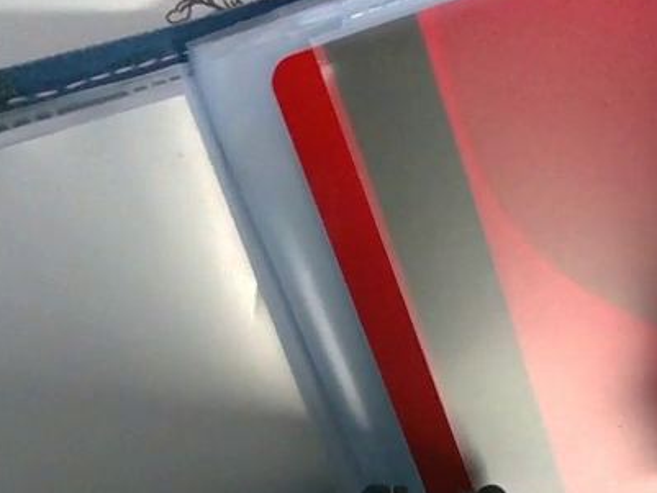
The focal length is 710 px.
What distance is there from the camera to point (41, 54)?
8.3 centimetres

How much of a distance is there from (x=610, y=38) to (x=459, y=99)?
0.070ft

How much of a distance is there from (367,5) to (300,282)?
0.108 ft

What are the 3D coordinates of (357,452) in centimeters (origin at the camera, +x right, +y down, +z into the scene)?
(0.4, 2.7, 9.2)

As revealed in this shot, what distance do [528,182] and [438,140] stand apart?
0.013 m

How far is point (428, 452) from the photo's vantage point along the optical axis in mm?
90

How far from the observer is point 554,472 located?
93mm

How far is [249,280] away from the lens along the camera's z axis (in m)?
0.092

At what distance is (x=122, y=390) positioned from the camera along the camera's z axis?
9.0 cm

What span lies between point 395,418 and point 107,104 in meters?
0.051

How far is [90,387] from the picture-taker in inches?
3.48

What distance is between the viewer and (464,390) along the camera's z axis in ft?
0.290

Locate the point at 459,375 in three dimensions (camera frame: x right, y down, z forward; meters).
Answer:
(0.017, 0.016, 0.088)

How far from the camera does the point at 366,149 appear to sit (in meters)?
0.081

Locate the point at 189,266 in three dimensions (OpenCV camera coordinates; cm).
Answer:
(-1.7, 0.2, 9.0)

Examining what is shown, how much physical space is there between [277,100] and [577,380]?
53mm

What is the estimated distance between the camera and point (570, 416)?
0.303 ft
